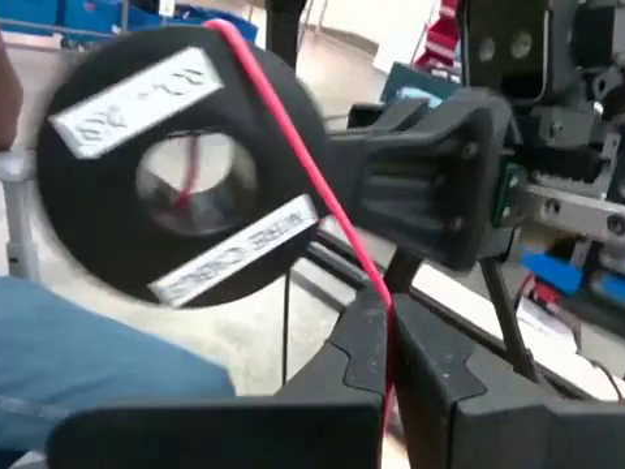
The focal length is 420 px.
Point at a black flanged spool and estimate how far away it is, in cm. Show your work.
Pixel: (121, 245)
Endpoints: (48, 218), (262, 104)
Size in the image = sqrt((262 - 48)^2 + (218 - 104)^2) = 242 px
Physical size: about 5.1 cm
Distance from the camera = focal length * physical size / size in the image = 420 * 5.1 / 242 = 8.9 cm
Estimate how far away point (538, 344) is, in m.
0.676
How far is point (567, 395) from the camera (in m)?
0.583
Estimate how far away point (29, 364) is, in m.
0.495
